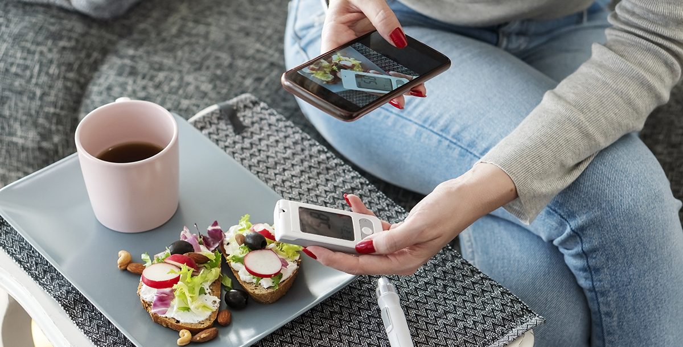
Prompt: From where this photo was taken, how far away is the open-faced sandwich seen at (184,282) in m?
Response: 0.736 m

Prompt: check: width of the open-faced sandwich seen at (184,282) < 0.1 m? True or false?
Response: true

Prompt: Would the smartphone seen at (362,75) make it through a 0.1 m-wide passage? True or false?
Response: true

